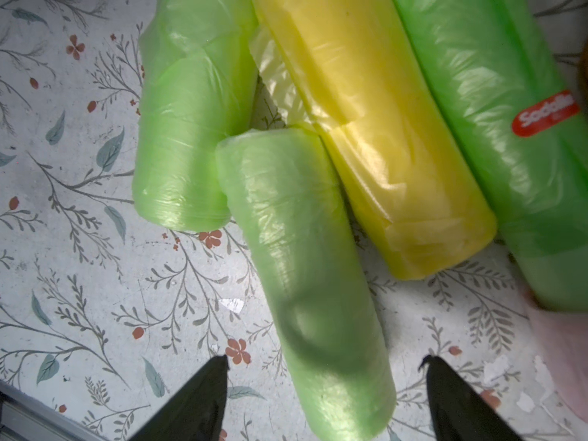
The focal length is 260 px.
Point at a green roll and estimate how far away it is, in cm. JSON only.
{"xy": [280, 185], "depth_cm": 10.3}
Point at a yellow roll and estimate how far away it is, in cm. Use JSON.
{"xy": [423, 212], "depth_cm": 9.8}
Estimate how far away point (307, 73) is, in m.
0.099
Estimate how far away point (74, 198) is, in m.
0.183
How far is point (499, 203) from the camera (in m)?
0.105
